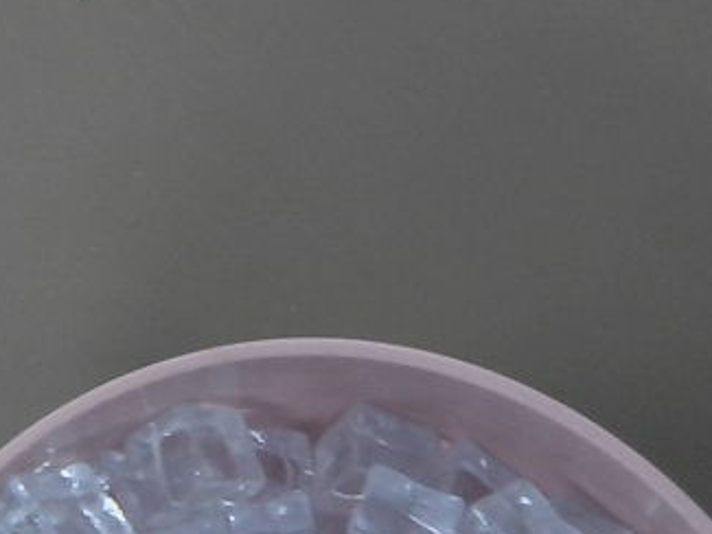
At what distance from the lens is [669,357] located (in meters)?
0.297

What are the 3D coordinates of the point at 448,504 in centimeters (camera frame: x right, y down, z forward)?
(2.0, 5.3, 23.1)

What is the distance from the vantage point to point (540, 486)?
0.768 feet

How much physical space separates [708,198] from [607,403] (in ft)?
0.218

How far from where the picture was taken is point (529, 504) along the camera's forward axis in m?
0.225

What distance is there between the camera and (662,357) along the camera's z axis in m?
0.297

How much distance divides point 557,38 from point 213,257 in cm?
12.3

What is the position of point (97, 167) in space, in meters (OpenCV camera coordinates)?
(-0.081, -0.031, 0.314)

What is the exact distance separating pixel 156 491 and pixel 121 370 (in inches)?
3.23

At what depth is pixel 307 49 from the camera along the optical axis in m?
0.313

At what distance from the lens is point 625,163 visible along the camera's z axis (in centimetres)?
30.3

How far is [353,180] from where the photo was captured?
308mm

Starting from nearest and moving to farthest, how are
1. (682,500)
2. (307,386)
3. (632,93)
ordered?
(682,500)
(307,386)
(632,93)

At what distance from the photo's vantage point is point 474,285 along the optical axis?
0.302 m

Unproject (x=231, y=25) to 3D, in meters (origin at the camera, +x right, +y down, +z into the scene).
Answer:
(-0.039, -0.076, 0.315)

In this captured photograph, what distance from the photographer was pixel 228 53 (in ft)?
1.031

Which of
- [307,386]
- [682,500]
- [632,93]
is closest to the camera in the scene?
[682,500]

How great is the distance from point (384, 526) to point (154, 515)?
0.170 feet

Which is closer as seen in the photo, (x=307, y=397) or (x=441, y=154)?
(x=307, y=397)

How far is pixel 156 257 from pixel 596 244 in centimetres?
13.1

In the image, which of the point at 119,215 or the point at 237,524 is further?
the point at 119,215

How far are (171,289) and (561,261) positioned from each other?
11.7 cm

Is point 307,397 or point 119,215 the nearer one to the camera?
point 307,397
